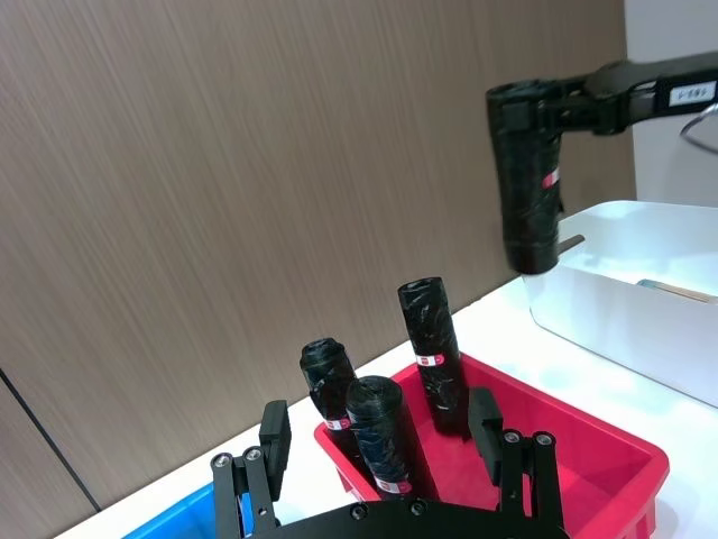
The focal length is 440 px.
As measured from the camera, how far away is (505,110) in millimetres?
303

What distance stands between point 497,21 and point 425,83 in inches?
6.11

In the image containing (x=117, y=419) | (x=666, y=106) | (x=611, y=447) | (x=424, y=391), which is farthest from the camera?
(x=117, y=419)

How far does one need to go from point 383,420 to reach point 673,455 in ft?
0.91

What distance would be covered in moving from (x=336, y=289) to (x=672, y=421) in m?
0.39

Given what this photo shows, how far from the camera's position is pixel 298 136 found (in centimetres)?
54.1

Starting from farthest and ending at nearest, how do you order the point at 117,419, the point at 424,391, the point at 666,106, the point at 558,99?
the point at 117,419, the point at 424,391, the point at 558,99, the point at 666,106

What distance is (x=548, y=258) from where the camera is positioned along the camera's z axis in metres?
0.35

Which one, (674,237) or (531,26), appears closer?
(674,237)

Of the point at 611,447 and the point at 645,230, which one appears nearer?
the point at 611,447

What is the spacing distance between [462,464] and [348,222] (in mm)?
320

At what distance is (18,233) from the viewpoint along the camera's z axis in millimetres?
433

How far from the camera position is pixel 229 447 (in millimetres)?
559

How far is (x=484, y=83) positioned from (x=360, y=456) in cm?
53.7

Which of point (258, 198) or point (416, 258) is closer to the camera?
point (258, 198)

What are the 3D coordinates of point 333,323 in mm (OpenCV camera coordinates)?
(-37, 83, 611)

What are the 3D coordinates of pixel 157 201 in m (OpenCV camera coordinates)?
(-0.223, -0.068, 0.484)

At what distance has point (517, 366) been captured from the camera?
1.773 ft

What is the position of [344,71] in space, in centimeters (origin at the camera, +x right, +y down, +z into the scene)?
(-2.0, -24.0, 55.1)

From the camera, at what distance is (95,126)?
445mm

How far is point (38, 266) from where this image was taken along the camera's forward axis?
1.460 feet

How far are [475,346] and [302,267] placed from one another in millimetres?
259

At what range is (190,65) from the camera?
473 mm
